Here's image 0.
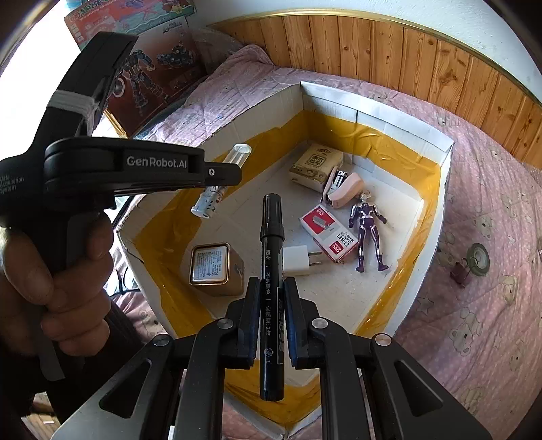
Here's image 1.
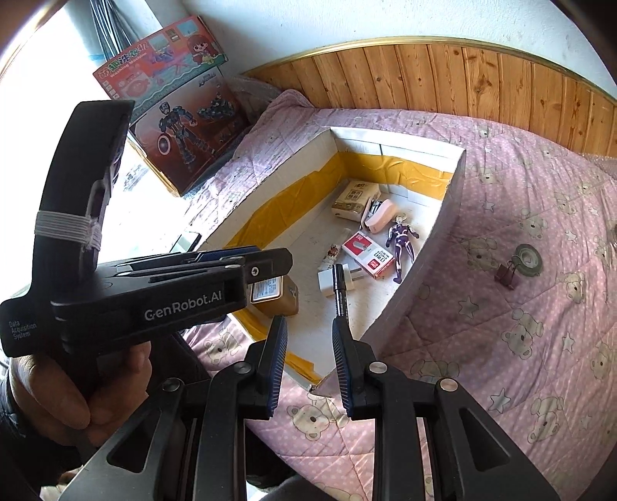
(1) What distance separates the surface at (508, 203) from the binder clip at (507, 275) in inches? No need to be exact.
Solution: The distance is about 6 inches.
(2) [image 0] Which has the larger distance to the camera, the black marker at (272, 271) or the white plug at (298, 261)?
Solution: It would be the white plug.
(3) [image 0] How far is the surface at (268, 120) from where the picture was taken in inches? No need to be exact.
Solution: It's roughly 10 inches from the lens.
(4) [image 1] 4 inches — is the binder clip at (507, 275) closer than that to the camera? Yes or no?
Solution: No.
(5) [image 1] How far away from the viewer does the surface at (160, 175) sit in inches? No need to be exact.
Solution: The depth is 25 inches.
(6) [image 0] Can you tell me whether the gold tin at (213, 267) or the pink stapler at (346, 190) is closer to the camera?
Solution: The gold tin is nearer.
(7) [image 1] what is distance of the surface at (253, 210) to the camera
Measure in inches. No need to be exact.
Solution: Close to 12 inches.
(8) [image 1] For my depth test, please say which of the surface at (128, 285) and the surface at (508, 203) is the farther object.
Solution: The surface at (508, 203) is more distant.
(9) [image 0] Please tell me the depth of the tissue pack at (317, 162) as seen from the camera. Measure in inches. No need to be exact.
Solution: 11 inches.
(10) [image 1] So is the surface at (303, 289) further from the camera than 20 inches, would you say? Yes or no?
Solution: No.
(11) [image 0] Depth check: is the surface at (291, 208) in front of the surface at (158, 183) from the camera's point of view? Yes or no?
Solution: No.
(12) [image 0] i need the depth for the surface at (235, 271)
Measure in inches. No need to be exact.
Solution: Somewhere near 9 inches.
